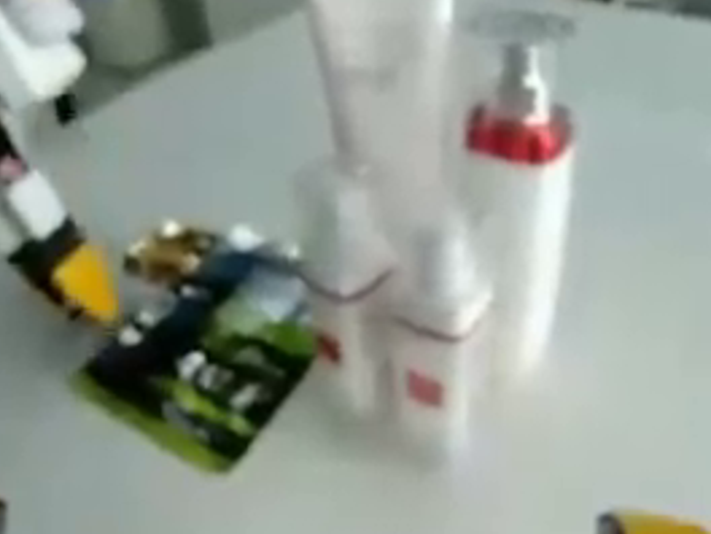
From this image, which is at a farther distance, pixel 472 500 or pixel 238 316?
pixel 238 316

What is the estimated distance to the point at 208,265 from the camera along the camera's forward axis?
1.178ft

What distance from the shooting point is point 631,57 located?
650 mm

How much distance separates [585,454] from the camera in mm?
227

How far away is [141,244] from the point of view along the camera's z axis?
0.394m

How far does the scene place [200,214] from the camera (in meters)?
0.422

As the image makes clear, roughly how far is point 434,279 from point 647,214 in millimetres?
265

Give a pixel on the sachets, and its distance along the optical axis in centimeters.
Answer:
(211, 360), 29.0 centimeters

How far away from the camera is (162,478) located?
23.5 centimetres

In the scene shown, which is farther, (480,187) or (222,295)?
(222,295)

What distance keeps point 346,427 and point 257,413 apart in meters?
0.043

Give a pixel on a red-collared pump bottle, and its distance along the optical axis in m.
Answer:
(521, 211), 0.208 m

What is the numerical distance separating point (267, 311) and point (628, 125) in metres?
0.384

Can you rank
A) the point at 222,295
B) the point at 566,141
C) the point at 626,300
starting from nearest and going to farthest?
the point at 566,141 < the point at 626,300 < the point at 222,295

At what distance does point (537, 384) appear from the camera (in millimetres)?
262

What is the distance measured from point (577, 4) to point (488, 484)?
0.963 m

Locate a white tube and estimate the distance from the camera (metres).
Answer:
[381,90], 0.217 metres

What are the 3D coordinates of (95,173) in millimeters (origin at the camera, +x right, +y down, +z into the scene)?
(-253, -91, 512)

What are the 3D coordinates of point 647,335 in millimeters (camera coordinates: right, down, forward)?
(158, 37, 277)

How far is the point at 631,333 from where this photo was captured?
28.1 centimetres
